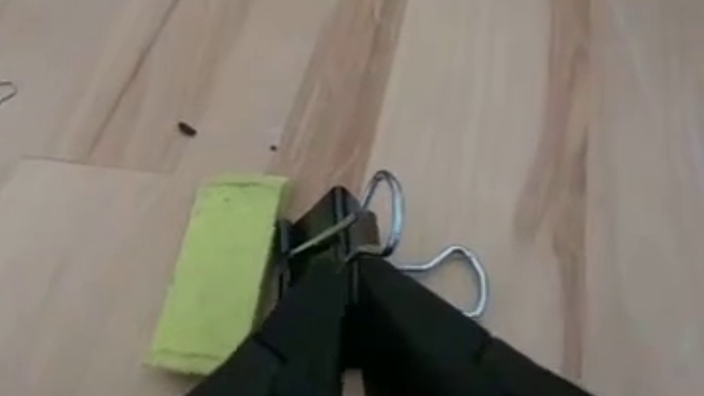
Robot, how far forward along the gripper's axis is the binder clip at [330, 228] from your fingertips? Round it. 2 cm
